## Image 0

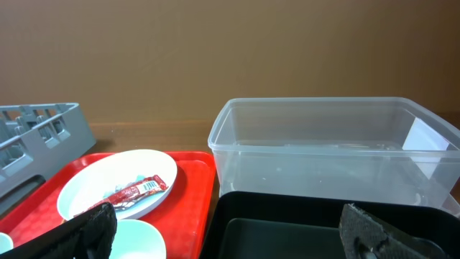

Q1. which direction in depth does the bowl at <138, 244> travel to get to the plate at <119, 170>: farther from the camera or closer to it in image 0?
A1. farther

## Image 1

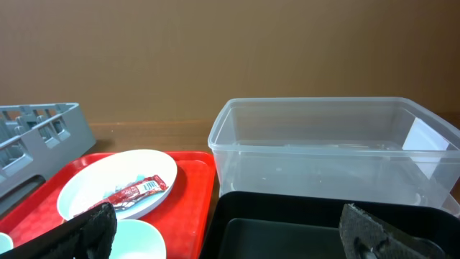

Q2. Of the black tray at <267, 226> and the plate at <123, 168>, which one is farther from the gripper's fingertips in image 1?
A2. the plate

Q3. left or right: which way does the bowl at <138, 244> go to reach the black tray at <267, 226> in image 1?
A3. right

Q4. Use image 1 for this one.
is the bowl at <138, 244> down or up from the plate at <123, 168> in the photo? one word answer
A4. down

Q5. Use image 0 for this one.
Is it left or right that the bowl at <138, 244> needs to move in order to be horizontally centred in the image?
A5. right

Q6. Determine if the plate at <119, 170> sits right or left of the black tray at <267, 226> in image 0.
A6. left

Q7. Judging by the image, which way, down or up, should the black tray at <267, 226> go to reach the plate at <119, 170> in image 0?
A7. up

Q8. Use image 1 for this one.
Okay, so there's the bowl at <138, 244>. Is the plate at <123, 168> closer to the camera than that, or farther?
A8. farther

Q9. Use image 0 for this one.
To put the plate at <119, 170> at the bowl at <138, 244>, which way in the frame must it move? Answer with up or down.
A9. down

